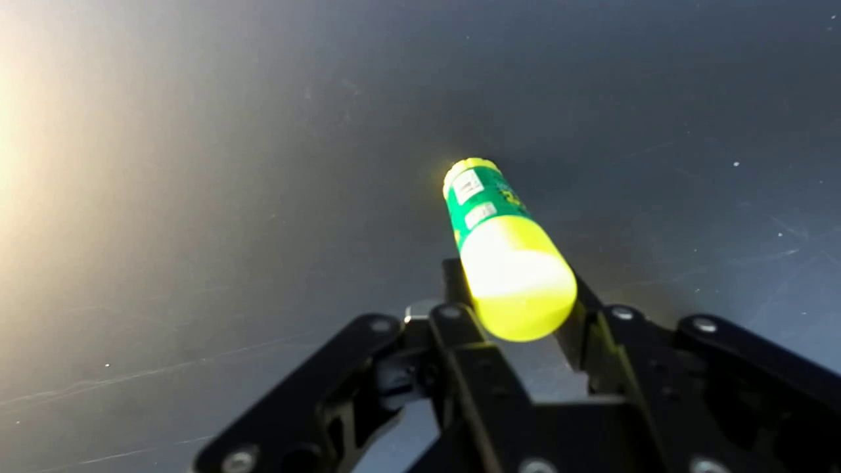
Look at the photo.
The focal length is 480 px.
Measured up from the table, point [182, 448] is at 0.0 in.
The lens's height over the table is 9.1 in.
